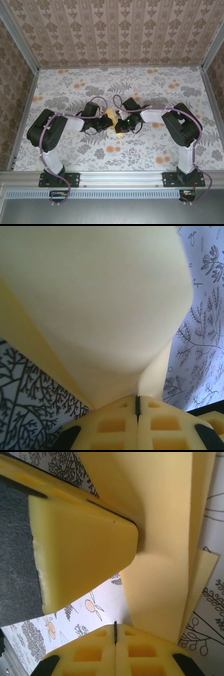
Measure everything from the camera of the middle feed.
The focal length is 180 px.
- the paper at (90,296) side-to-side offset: Left 0.017 meters
